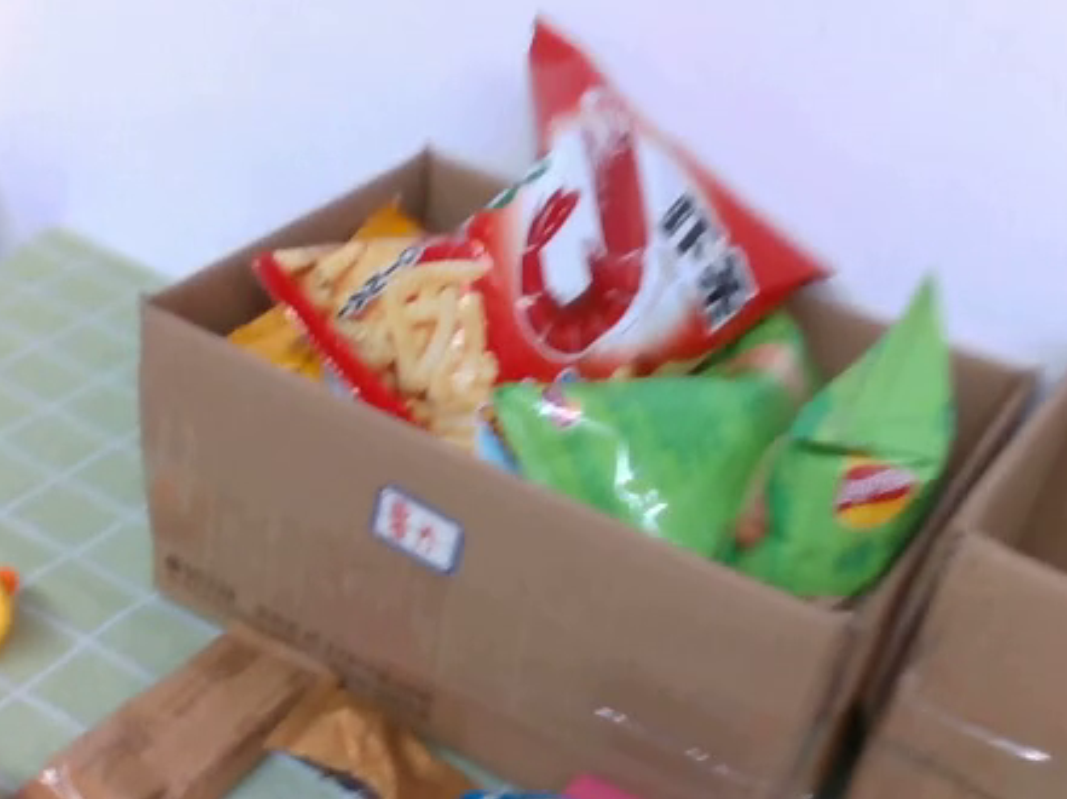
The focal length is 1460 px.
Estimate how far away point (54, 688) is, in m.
0.619
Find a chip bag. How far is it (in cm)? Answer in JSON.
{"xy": [661, 449], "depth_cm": 53.8}
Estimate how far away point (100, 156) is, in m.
0.903
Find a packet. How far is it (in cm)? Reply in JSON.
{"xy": [843, 485], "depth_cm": 47.2}
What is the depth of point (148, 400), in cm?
60.3
